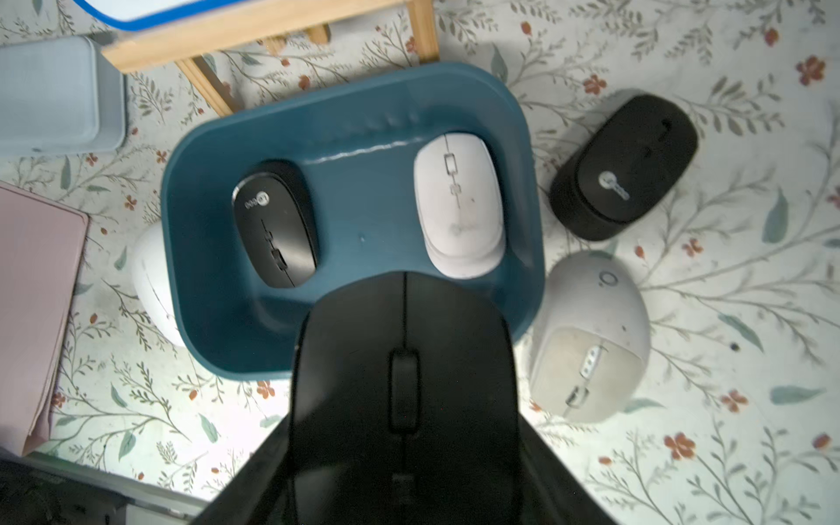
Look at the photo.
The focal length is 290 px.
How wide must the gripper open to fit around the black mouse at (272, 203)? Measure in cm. About 6.0cm, judging by the image.
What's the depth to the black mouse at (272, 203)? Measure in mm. Depth: 225mm.
